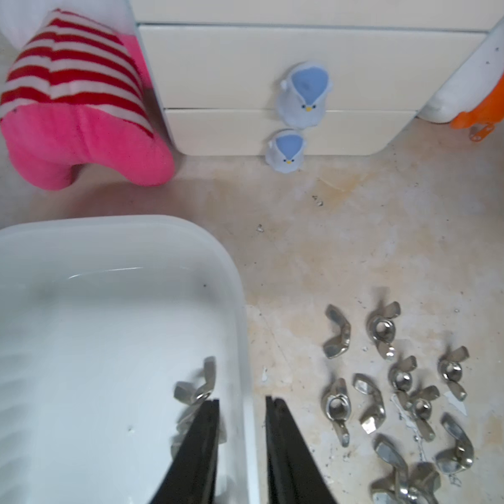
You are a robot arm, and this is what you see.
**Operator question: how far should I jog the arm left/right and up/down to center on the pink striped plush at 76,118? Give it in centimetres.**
left 10.0 centimeters / up 8.0 centimeters

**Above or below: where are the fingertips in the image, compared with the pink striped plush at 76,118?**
below

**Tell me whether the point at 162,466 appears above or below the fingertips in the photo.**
below

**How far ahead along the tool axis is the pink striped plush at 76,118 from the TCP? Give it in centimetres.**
11.5 centimeters

